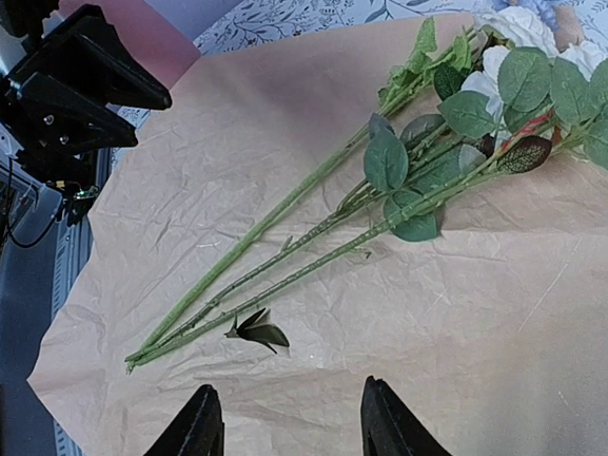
Suppose the picture is rotated 270 degrees counterclockwise. Is the green leaf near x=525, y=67 then in the top or bottom half?
bottom

Would the green leaf survive a crop that discards everything to the right of the gripper?
no

